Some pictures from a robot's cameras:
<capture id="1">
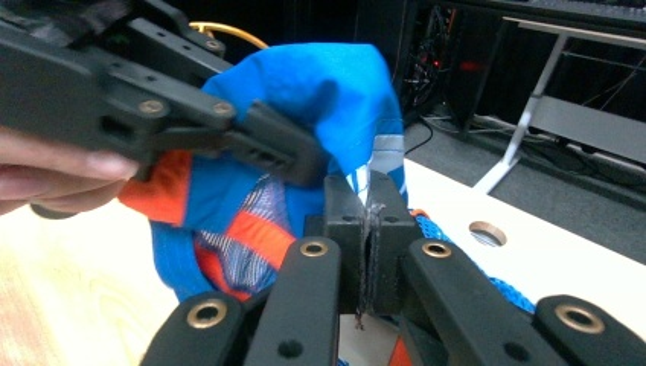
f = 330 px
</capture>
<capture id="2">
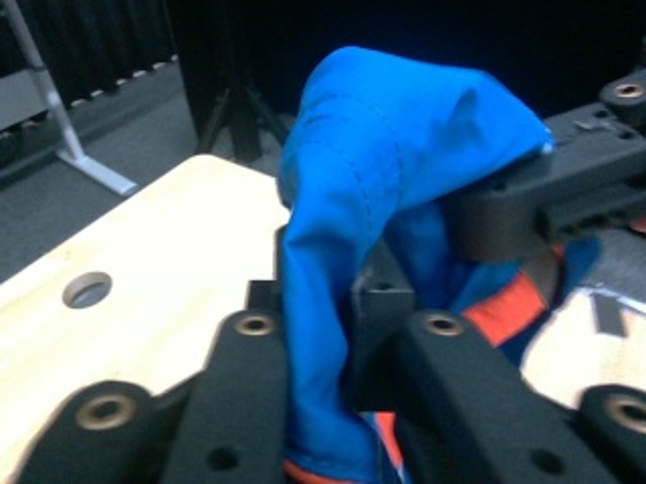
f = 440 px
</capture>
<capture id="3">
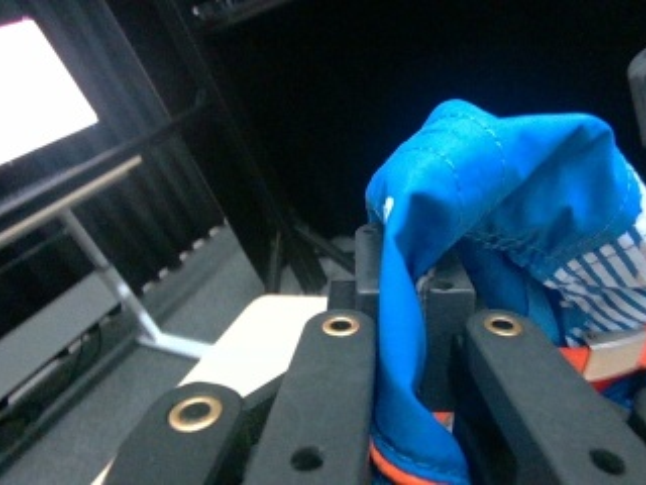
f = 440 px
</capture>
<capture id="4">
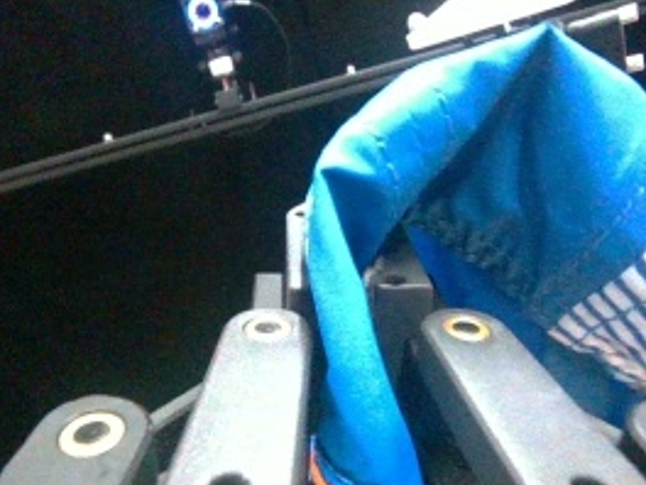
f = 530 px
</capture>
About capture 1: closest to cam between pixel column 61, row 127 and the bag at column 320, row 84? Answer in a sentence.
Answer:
Of the bag at column 320, row 84 and pixel column 61, row 127, the one nearer the lens is pixel column 61, row 127.
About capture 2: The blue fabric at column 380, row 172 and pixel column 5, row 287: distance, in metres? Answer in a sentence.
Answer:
The segment joining the blue fabric at column 380, row 172 and pixel column 5, row 287 has a length of 0.482 m.
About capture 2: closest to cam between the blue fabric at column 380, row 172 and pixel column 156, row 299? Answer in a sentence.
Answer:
Between the blue fabric at column 380, row 172 and pixel column 156, row 299, the lens is nearest to the blue fabric at column 380, row 172.
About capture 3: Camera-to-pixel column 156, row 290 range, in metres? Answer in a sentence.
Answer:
Looking through the camera, pixel column 156, row 290 is about 2.344 m away.
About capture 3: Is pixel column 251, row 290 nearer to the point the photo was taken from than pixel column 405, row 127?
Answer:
No
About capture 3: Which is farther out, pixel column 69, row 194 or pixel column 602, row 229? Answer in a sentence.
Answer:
Between pixel column 69, row 194 and pixel column 602, row 229, the one lying at greater depth is pixel column 69, row 194.
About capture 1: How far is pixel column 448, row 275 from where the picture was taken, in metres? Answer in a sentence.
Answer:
Along the camera's viewing axis, pixel column 448, row 275 is 0.061 m out.
